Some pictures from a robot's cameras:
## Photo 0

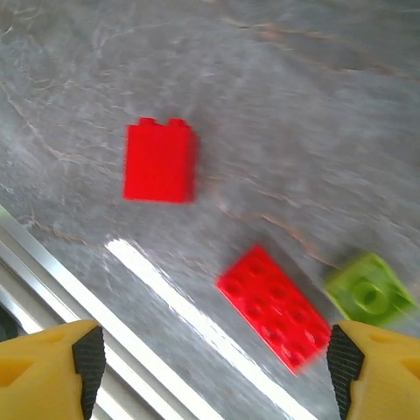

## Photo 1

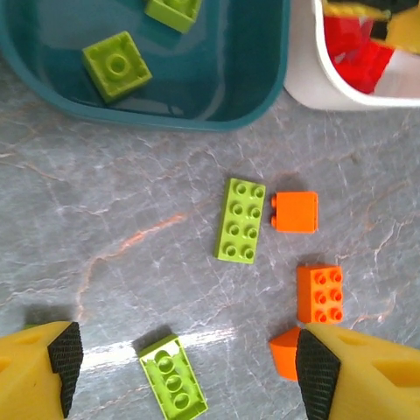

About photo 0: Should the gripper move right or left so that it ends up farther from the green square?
left
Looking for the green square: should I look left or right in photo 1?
left
